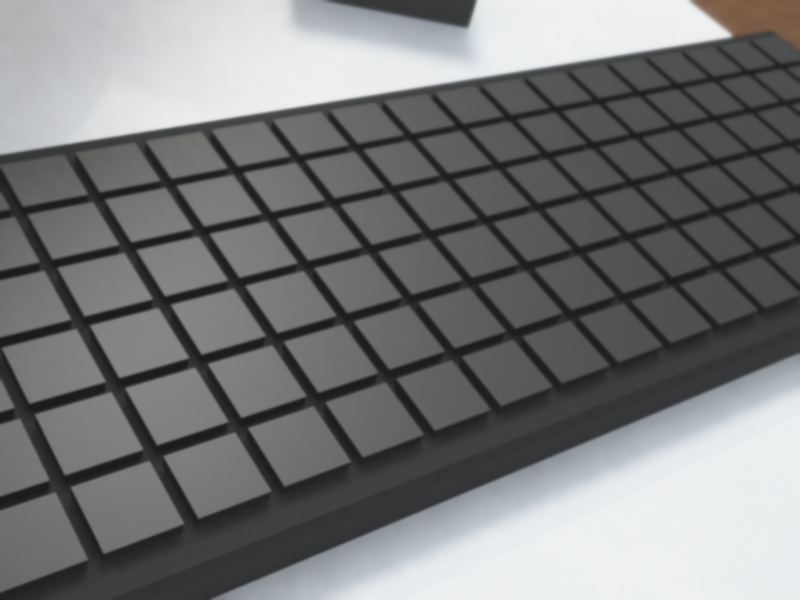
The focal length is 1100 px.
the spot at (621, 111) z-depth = 359mm
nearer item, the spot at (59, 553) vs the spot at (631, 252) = The spot at (59, 553)
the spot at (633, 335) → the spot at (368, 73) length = 142mm
